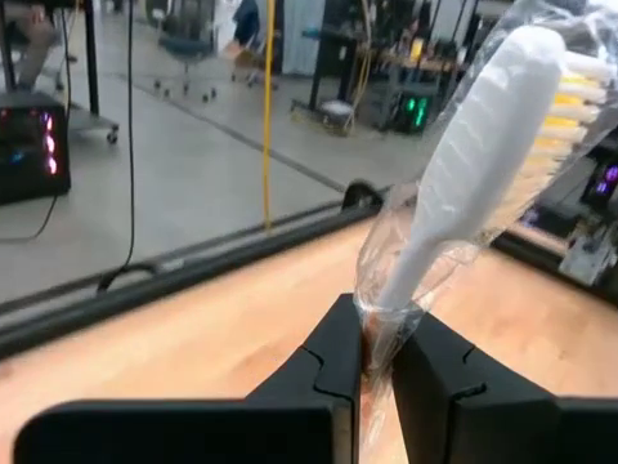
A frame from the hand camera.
Operator: In the actual world, the point at (x=197, y=248) is how far from the point at (x=243, y=40) (metres)? Just the number.
Robot: 4.39
Operator: Is the point at (x=197, y=248) or is the point at (x=394, y=159) the farther one from the camera?
Robot: point at (x=394, y=159)
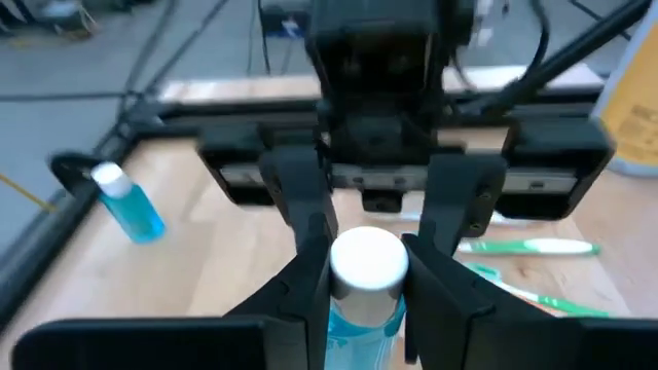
Operator: In the actual world, the point at (x=115, y=64) is how far from the point at (x=82, y=304) (metres)? Just the number.
Robot: 3.45
Operator: Is the point at (x=462, y=187) or is the point at (x=628, y=160) the farther one from the camera?
Robot: point at (x=628, y=160)
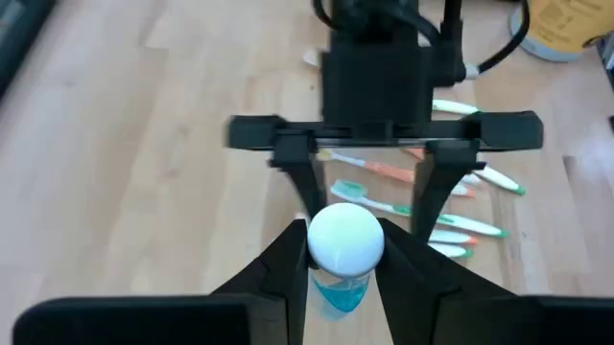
Operator: In the actual world, the point at (x=419, y=287) is how far from the point at (x=112, y=70) (metres)? Just the number.
Robot: 0.41
Operator: Is the point at (x=215, y=52) or is the point at (x=139, y=277) the farther one from the camera?
Robot: point at (x=215, y=52)
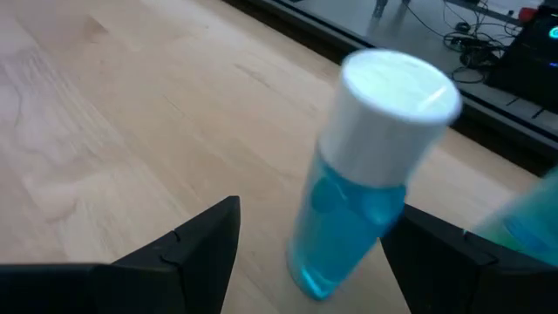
Operator: In the actual world, the point at (x=200, y=262) is how far from the point at (x=359, y=239) (metres)? Just the number.
Robot: 0.04
Operator: Is the point at (x=200, y=262) or is the point at (x=7, y=112) the farther one from the camera?
Robot: point at (x=7, y=112)
